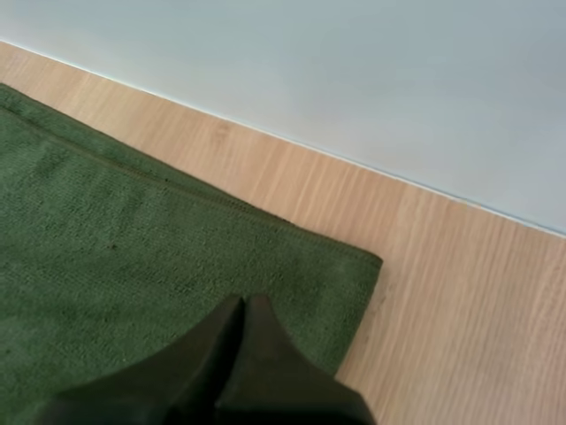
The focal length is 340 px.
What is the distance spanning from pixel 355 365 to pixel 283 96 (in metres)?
0.151

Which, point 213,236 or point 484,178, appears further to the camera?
point 213,236

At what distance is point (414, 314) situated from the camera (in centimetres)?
18.4

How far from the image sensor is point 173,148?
0.785 feet

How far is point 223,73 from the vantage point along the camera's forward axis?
0.197 meters

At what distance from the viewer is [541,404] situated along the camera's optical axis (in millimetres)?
164

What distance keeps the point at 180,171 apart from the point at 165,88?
0.222 feet

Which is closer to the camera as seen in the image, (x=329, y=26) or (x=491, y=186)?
(x=329, y=26)

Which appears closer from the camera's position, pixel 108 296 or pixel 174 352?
pixel 174 352

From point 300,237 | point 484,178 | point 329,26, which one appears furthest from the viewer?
point 300,237

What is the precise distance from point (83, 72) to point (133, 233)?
15.3cm

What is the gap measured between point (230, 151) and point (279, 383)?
0.630ft

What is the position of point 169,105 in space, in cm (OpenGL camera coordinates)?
(-8.7, 8.1, -25.2)

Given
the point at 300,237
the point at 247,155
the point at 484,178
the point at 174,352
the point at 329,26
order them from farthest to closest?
1. the point at 247,155
2. the point at 300,237
3. the point at 484,178
4. the point at 329,26
5. the point at 174,352

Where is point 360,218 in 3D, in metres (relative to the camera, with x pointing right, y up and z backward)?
(0.044, -0.002, -0.206)

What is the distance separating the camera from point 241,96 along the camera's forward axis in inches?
8.36

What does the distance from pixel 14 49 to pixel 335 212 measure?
1.012 ft

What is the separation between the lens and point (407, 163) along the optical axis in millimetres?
197

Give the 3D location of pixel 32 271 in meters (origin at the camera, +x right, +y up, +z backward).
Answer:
(-0.164, -0.036, -0.218)

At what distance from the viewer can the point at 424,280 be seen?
190mm

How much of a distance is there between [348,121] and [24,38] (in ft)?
0.929

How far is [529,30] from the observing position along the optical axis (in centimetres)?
10.4

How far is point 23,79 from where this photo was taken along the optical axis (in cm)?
27.9
